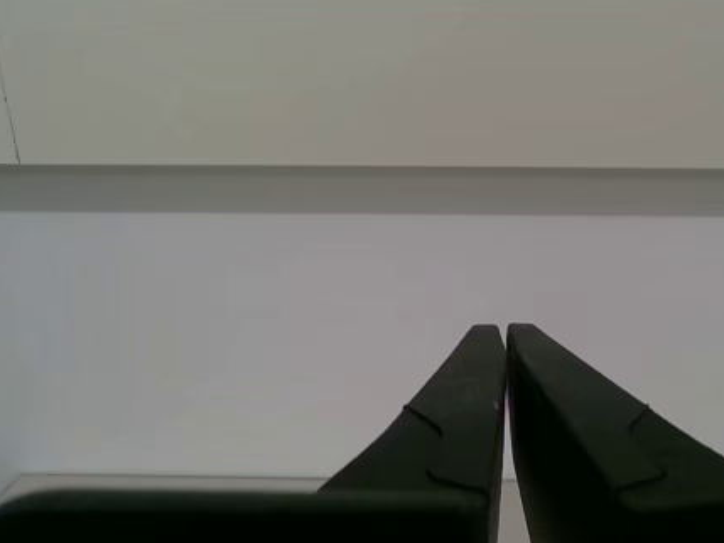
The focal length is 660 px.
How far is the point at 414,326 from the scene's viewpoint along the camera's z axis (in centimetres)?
48.6

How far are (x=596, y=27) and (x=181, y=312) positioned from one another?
0.34 m

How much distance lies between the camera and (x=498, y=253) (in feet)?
1.50

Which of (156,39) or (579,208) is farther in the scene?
(579,208)

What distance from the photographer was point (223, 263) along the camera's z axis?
0.48 metres

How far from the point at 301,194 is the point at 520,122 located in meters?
0.16

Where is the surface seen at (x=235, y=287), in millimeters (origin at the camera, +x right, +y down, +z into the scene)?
(-89, 11, 486)

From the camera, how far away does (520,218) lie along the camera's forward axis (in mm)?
448

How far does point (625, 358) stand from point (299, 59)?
291 millimetres

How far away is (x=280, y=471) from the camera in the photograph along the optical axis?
0.51 meters

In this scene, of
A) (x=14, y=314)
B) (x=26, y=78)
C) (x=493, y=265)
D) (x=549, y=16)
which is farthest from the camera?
(x=14, y=314)

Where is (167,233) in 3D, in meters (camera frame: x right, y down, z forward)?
(-0.134, -0.027, 0.478)

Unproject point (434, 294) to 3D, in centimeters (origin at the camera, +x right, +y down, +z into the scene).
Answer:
(5.2, 1.6, 47.4)

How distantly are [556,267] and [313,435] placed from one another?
213mm

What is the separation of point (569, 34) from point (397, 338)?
0.799 ft

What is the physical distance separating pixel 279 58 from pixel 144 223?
6.46 inches

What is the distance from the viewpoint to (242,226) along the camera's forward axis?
0.47 metres

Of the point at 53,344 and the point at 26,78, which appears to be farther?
the point at 53,344

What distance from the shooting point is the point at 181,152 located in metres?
0.42

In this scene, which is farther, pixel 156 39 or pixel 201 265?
pixel 201 265

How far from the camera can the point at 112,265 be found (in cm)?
49.0

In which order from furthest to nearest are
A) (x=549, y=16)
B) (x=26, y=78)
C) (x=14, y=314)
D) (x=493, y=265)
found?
(x=14, y=314) > (x=493, y=265) > (x=26, y=78) > (x=549, y=16)

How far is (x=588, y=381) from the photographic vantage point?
80mm
